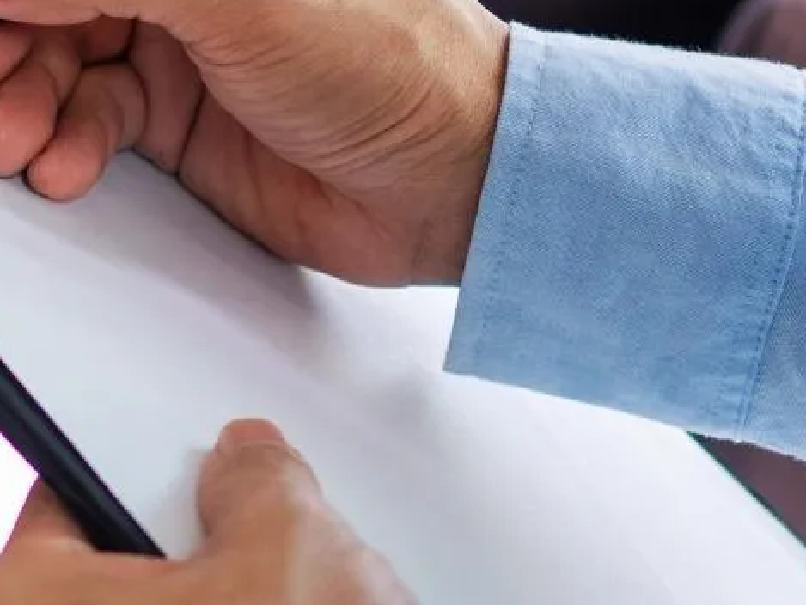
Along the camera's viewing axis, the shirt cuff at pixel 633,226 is 0.528 m out.
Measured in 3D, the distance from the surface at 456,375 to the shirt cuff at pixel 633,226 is 0.049 m.
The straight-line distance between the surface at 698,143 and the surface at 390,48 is 0.071 m.
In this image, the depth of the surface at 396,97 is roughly 0.523 m.
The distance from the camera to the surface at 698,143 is 0.528 m.
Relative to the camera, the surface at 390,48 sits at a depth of 0.515 m.
